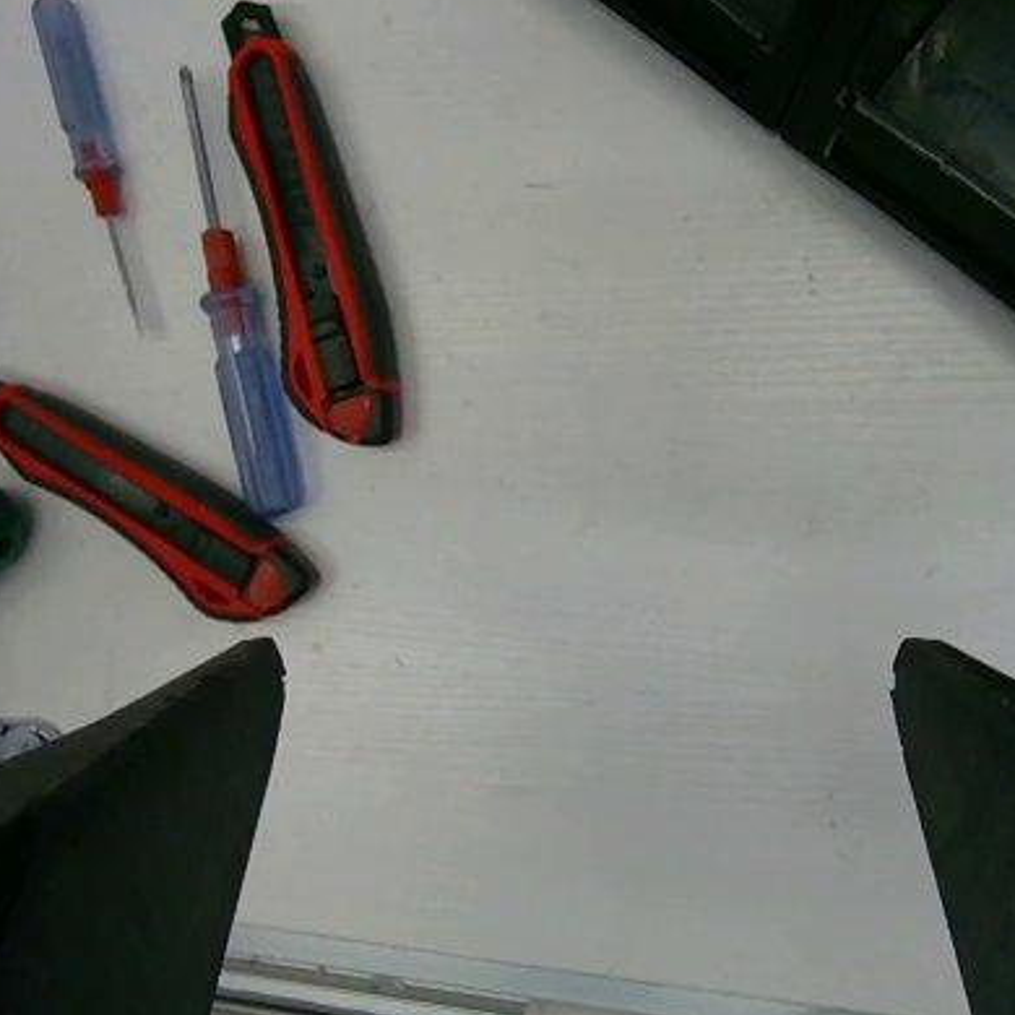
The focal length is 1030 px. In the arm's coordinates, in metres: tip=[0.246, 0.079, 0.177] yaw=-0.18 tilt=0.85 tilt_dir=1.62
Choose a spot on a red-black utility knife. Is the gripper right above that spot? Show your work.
Red-black utility knife: at (331, 305)
Where the gripper would land: (733, 563)
Offset right in the image ≈ -0.132 m
Offset up in the image ≈ 0.087 m
Image right, in the arm's axes = (cos(yaw), sin(yaw)) = (cos(-0.18), sin(-0.18)) = (0.984, -0.179)
Image up, in the arm's axes = (-sin(yaw), cos(yaw)) = (0.179, 0.984)
Move = offset right × image right + offset up × image up = -0.132 × (0.984, -0.179) + 0.087 × (0.179, 0.984) = (-0.114, 0.109) m
New position = tip + move = (0.246, 0.079) + (-0.114, 0.109) = (0.132, 0.188) m
Length of the move = √((-0.114)² + 0.109²) = 0.158 m
Lined up (within 0.02 m)? 0.158 ≥ 0.02, so no
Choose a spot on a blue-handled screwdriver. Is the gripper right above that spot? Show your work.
Blue-handled screwdriver: at (251, 381)
Where the gripper would land: (733, 563)
Offset right in the image ≈ -0.169 m
Offset up in the image ≈ 0.064 m
Image right, in the arm's axes = (cos(yaw), sin(yaw)) = (cos(-0.18), sin(-0.18)) = (0.984, -0.179)
Image up, in the arm's axes = (-sin(yaw), cos(yaw)) = (0.179, 0.984)
Move = offset right × image right + offset up × image up = -0.169 × (0.984, -0.179) + 0.064 × (0.179, 0.984) = (-0.155, 0.093) m
New position = tip + move = (0.246, 0.079) + (-0.155, 0.093) = (0.091, 0.172) m
Length of the move = √((-0.155)² + 0.093²) = 0.181 m
Lined up (within 0.02 m)? 0.181 ≥ 0.02, so no
